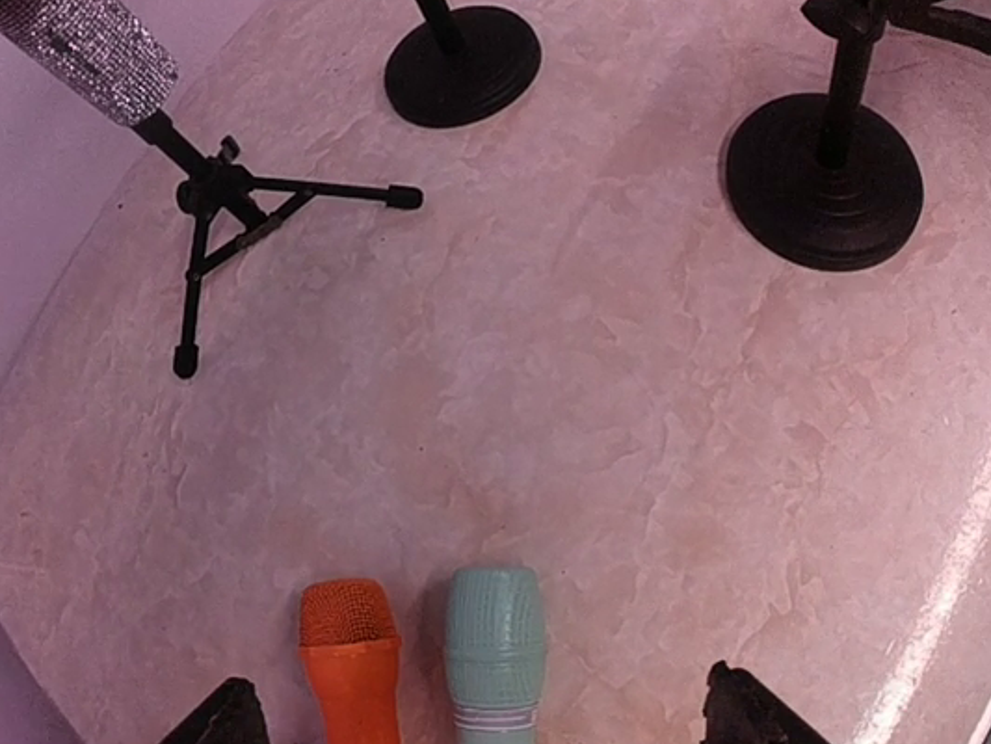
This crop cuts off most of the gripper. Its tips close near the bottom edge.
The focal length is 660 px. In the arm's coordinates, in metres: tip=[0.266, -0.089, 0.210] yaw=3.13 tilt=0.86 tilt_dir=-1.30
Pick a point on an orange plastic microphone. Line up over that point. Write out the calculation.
Orange plastic microphone: pixel (350, 637)
Where the gripper would land: (626, 646)
Gap right in the picture ≈ -0.114 m
Gap up in the picture ≈ 0.008 m
Picture right, in the arm's axes = (cos(yaw), sin(yaw)) = (cos(3.13), sin(3.13)) = (-1.000, 0.012)
Picture up, in the arm's axes = (-sin(yaw), cos(yaw)) = (-0.012, -1.000)
Move = gap right × picture right + gap up × picture up = -0.114 × (-1.000, 0.012) + 0.008 × (-0.012, -1.000) = (0.114, -0.009) m
New position = tip + move = (0.266, -0.089) + (0.114, -0.009) = (0.380, -0.098) m
Length of the move = √(0.114² + (-0.009)²) = 0.114 m
Lined up already (within 0.02 m)? 0.114 ≥ 0.02, so no
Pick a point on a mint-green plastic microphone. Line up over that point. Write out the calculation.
Mint-green plastic microphone: pixel (495, 609)
Where the gripper would land: (626, 646)
Gap right in the picture ≈ -0.048 m
Gap up in the picture ≈ 0.019 m
Picture right, in the arm's axes = (cos(yaw), sin(yaw)) = (cos(3.13), sin(3.13)) = (-1.000, 0.012)
Picture up, in the arm's axes = (-sin(yaw), cos(yaw)) = (-0.012, -1.000)
Move = gap right × picture right + gap up × picture up = -0.048 × (-1.000, 0.012) + 0.019 × (-0.012, -1.000) = (0.048, -0.020) m
New position = tip + move = (0.266, -0.089) + (0.048, -0.020) = (0.314, -0.109) m
Length of the move = √(0.048² + (-0.020)²) = 0.052 m
Lined up already (within 0.02 m)? 0.052 ≥ 0.02, so no
